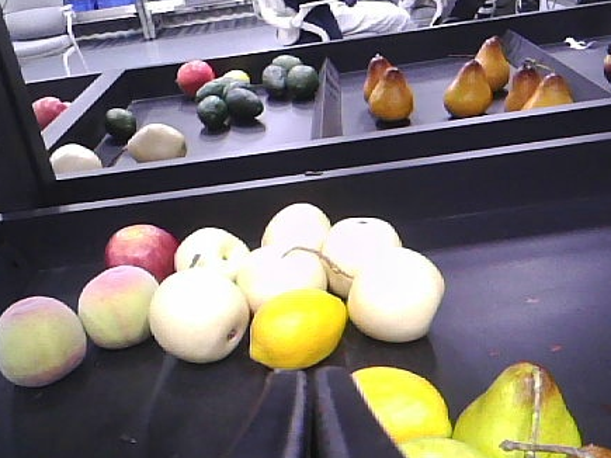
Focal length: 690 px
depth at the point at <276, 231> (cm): 69.6
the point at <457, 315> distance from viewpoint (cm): 62.9
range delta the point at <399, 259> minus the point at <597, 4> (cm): -92.4
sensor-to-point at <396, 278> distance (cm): 57.5
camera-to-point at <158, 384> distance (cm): 59.7
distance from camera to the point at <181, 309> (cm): 58.1
